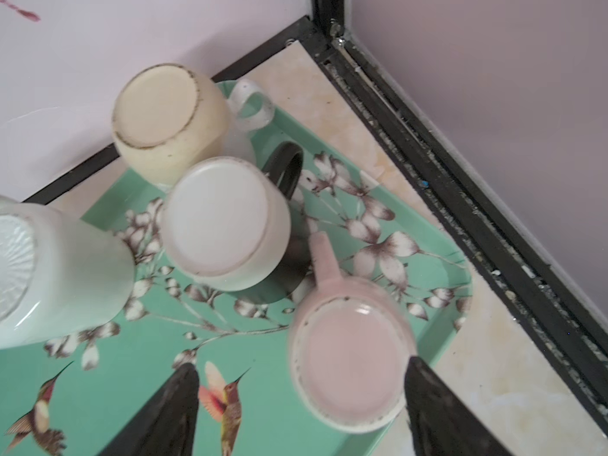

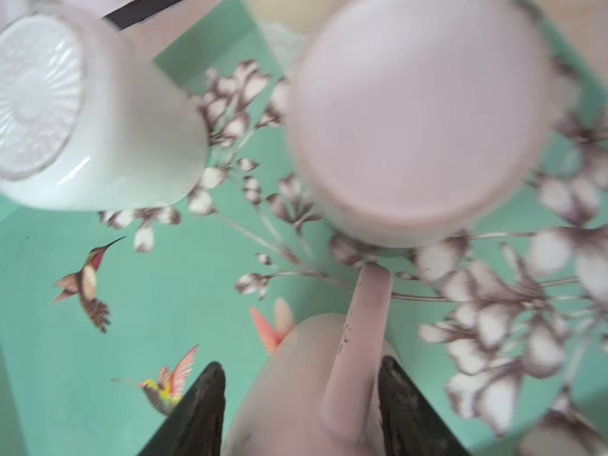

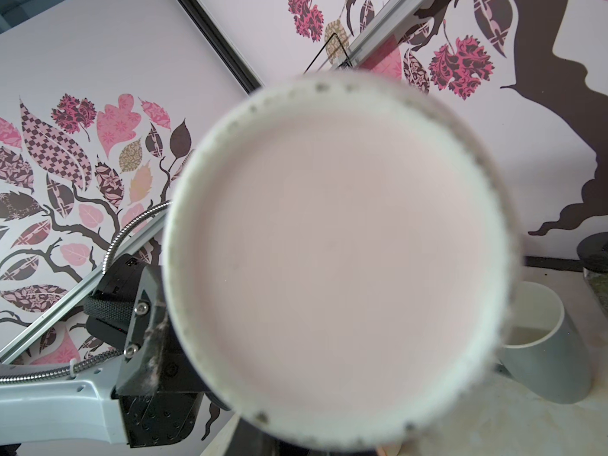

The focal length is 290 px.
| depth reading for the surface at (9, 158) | 60.5 cm. |
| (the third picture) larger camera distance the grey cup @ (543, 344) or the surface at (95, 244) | The surface at (95, 244). |
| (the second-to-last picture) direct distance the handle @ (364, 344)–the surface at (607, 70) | 19.1 cm. |
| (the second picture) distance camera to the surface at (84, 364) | 22.3 cm. |
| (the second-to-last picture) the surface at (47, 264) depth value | 23.6 cm. |
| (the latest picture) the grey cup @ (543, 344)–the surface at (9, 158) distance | 94.2 cm. |
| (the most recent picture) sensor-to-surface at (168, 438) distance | 27.6 cm. |
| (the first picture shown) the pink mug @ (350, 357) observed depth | 13.6 cm. |
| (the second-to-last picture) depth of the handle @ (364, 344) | 9.5 cm. |
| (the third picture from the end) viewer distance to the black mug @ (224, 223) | 16.1 cm. |
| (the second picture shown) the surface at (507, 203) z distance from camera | 15.9 cm. |
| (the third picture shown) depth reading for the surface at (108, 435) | 27.6 cm. |
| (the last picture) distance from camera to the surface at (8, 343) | 61.3 cm. |
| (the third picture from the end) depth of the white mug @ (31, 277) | 18.6 cm. |
